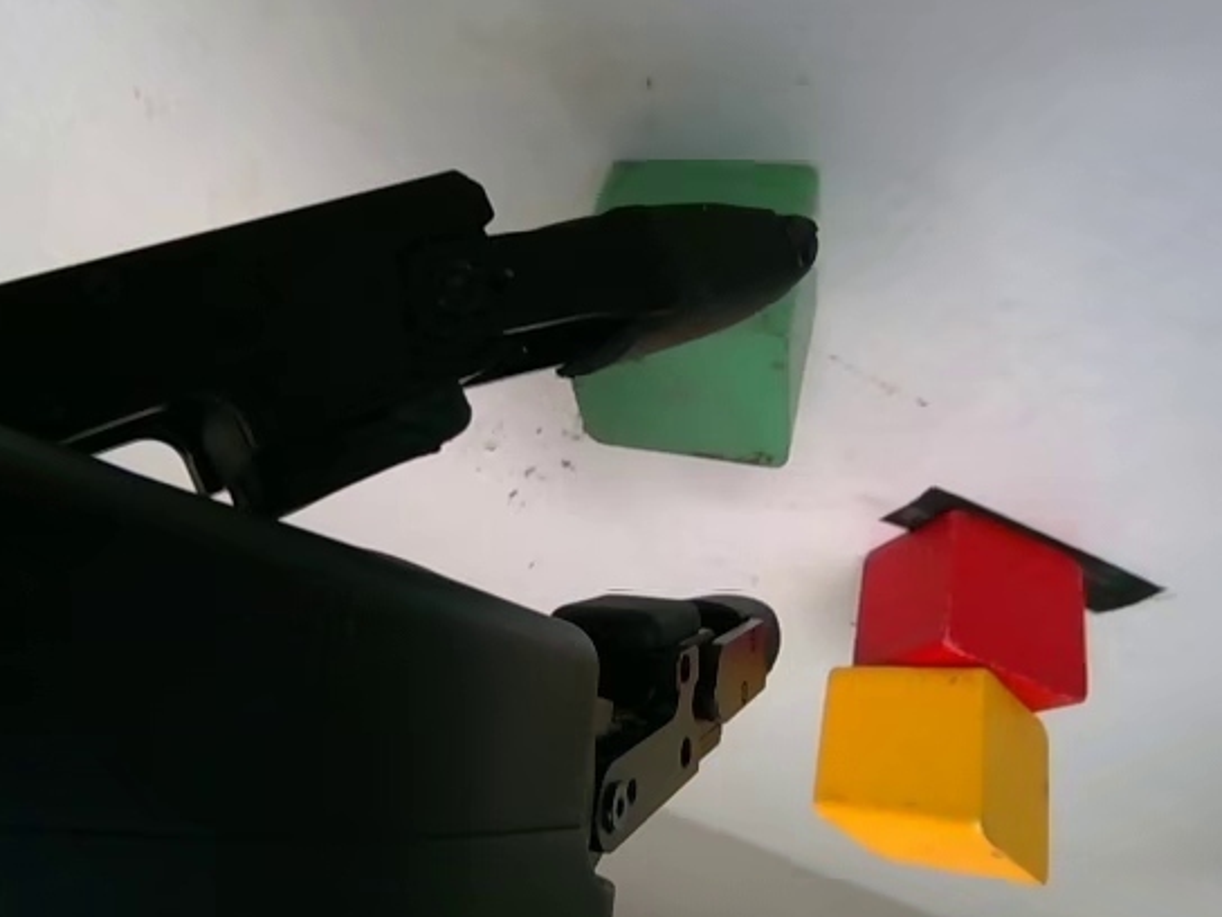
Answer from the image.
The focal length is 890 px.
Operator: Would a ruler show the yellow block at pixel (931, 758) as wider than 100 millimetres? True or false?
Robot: false
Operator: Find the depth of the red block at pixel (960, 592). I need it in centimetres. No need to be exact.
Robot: 26 centimetres
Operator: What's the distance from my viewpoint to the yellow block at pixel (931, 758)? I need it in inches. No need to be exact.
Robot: 10 inches
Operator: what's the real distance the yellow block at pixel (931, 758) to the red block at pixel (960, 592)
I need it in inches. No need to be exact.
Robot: 2 inches
